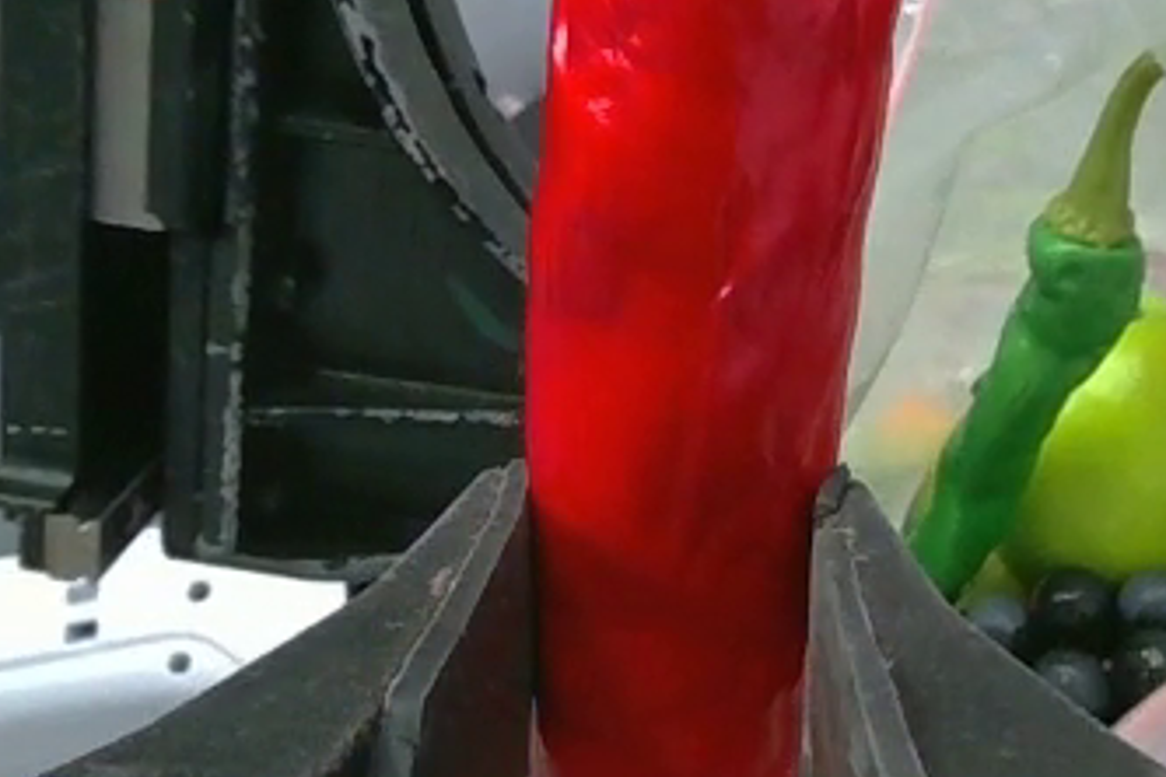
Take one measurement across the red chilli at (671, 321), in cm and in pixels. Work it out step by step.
Real span ≈ 2.7 cm
Endpoints: (531, 308), (848, 338)
Apparent span = √((848 - 531)² + (338 - 308)²) = 318 px
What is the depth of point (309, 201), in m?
0.199
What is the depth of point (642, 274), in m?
0.124
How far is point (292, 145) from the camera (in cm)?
19.5
